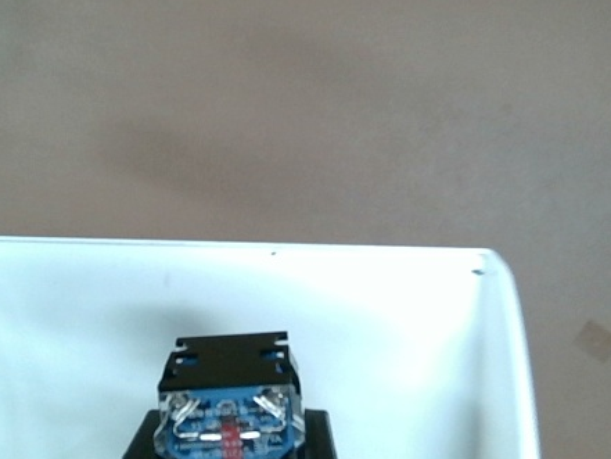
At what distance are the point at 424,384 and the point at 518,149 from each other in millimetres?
266

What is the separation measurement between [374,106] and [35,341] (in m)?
0.315

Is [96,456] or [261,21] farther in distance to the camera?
[261,21]

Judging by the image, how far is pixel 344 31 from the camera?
45.3cm

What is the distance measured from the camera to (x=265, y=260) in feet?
0.799

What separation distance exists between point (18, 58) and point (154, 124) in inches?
5.59

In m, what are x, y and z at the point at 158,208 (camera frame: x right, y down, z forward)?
(-0.129, -0.018, 0.464)

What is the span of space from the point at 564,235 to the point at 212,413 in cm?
39.2

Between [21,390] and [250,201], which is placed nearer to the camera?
[21,390]

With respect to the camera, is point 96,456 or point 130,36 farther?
point 130,36

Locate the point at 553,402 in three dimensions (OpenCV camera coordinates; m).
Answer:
(0.201, 0.141, 0.441)

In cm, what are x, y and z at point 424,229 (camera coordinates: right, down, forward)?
(9.8, 0.0, 44.9)

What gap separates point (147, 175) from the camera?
0.465 meters

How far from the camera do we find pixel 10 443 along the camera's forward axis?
0.260 metres

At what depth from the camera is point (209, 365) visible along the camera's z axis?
13.7 cm

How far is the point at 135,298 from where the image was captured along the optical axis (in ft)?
0.824

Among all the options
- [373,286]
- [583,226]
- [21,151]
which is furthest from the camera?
[21,151]

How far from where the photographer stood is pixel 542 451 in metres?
0.442

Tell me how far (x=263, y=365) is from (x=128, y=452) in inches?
1.57

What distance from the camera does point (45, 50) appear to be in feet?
1.544

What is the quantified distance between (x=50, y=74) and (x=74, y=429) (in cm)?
33.8

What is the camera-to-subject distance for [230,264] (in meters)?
0.245

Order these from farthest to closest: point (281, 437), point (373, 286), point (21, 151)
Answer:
point (21, 151)
point (373, 286)
point (281, 437)
